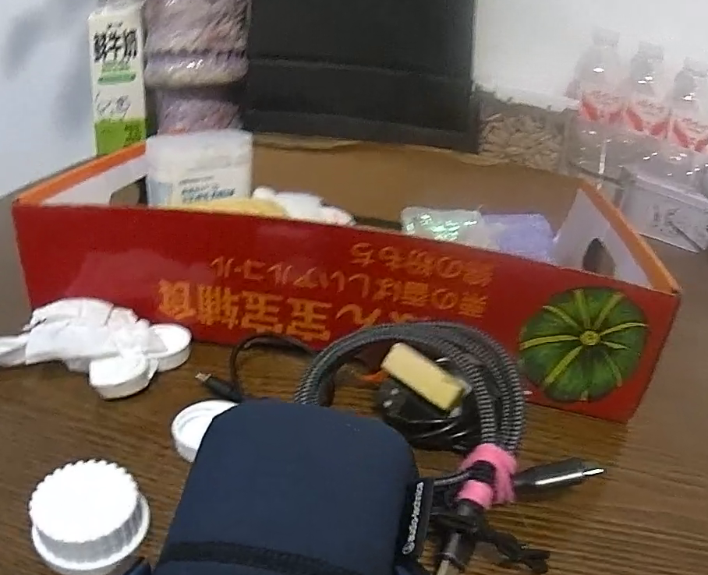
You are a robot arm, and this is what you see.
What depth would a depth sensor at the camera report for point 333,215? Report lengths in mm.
353
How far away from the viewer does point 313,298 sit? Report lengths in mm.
259
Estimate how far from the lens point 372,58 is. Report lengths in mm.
617
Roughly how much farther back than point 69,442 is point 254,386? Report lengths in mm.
45
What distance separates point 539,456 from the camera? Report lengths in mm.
230
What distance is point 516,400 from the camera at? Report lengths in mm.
211
